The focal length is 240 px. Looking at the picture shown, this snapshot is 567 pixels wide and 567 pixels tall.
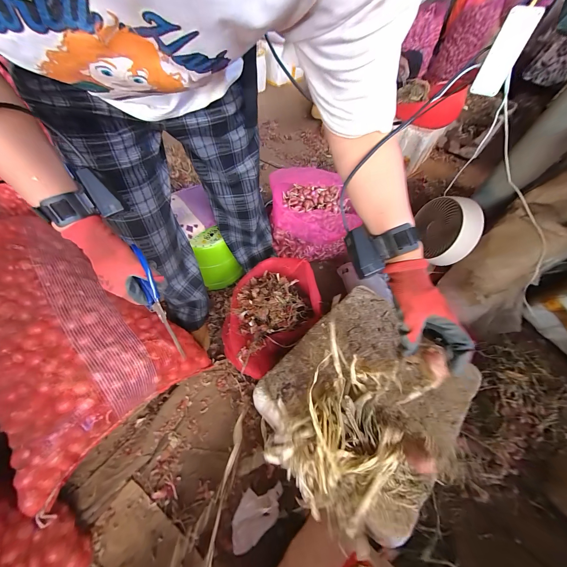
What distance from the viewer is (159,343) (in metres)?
0.69

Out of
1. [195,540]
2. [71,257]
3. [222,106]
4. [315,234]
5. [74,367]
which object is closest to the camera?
[222,106]

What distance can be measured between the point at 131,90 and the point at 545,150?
1.24 m

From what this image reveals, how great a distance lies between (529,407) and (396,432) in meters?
0.91

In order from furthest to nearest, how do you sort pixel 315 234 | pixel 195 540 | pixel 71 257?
pixel 315 234, pixel 71 257, pixel 195 540

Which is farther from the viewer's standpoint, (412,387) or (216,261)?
(216,261)

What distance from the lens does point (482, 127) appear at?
179.0cm

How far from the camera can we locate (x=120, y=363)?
23.67 inches

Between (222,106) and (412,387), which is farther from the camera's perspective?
(222,106)

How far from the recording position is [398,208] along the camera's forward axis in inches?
12.99

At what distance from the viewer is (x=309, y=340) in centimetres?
63.7

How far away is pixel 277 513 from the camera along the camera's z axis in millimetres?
665

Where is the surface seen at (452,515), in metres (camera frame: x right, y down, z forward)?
(0.501, 0.688, 0.712)

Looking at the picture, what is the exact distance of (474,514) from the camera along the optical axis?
2.460ft

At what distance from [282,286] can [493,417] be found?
810 millimetres

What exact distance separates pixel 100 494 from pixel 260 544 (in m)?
0.47

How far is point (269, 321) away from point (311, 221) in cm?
49.8

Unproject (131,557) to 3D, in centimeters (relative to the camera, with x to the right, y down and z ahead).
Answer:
(-39.0, 70.3, 61.6)

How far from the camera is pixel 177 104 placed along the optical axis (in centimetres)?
39.0

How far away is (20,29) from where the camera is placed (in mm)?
176

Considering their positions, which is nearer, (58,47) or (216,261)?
(58,47)

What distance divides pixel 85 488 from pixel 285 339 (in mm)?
723

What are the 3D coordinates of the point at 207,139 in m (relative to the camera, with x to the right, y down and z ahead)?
(-0.166, -0.313, 0.523)
